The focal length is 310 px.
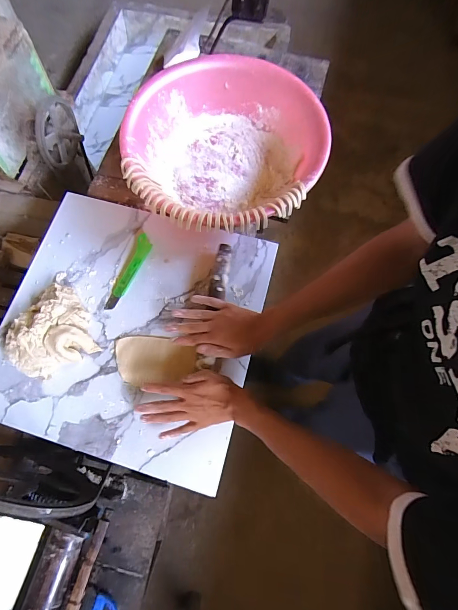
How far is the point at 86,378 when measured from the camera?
22.57 inches

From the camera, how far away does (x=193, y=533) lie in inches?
49.80

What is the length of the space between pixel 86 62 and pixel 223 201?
162.5 cm

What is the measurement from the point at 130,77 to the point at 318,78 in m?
1.653

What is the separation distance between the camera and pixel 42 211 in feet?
3.055

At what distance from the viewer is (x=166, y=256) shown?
656 millimetres

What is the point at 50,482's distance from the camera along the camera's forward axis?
0.539 metres

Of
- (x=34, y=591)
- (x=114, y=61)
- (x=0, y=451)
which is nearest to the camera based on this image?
(x=34, y=591)

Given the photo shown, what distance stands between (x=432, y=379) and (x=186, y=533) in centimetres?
128.1

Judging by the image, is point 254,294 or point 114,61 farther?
point 114,61

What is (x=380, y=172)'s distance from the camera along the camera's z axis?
169.1 cm

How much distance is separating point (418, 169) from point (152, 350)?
18.92 inches

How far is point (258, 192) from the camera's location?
0.721 m

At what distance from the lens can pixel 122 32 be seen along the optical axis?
1864 mm

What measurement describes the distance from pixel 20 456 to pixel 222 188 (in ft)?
2.345

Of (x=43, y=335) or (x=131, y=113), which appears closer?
(x=43, y=335)

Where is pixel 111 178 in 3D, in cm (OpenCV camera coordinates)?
(-28.6, -30.4, 72.4)

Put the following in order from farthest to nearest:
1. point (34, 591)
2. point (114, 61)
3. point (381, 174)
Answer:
point (114, 61) > point (381, 174) > point (34, 591)

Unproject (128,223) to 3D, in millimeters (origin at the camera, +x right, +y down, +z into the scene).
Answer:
(-227, -181, 675)

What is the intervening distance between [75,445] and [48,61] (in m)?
2.694

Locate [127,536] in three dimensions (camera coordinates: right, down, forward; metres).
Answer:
(-0.231, 0.516, 0.691)

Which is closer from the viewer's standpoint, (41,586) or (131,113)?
(41,586)

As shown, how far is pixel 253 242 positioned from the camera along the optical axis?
68.2cm
